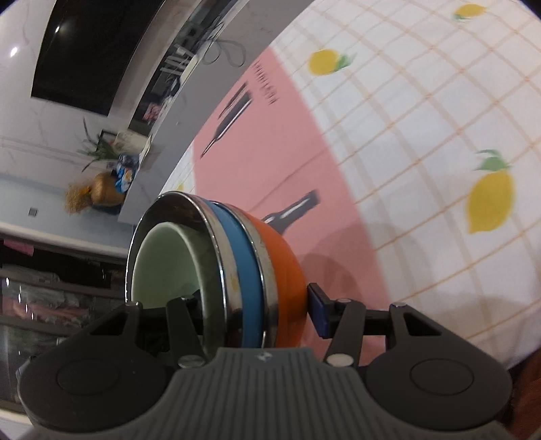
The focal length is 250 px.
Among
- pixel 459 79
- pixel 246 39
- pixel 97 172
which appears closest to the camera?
pixel 459 79

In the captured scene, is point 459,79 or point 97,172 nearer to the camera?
point 459,79

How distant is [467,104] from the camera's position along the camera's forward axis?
0.141m

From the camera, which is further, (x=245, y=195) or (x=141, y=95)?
(x=141, y=95)

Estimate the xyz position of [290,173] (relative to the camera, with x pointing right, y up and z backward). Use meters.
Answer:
(0.028, 0.064, -0.290)

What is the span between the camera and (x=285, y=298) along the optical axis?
4.35 inches

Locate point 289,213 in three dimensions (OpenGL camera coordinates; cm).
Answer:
(2.5, 1.7, -27.9)

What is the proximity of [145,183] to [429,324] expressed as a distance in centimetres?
208.0

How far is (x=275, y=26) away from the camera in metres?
1.029

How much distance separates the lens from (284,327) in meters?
0.108

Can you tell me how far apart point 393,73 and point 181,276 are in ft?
0.883

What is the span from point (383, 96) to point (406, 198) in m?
0.110

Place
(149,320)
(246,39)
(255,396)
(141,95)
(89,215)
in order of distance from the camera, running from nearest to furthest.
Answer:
1. (255,396)
2. (149,320)
3. (246,39)
4. (141,95)
5. (89,215)

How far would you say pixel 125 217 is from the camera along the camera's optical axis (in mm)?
2158

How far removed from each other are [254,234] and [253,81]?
1.290 ft

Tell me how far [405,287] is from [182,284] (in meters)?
0.163

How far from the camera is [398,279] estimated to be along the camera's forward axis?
17.4 centimetres

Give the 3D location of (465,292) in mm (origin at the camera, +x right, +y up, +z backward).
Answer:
(137, -44, -131)

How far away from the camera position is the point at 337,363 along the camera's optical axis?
0.186 ft

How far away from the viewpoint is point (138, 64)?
3.995ft

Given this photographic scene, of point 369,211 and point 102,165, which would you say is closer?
point 369,211

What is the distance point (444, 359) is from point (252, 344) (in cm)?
7.2

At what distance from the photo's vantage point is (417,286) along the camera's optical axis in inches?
6.35
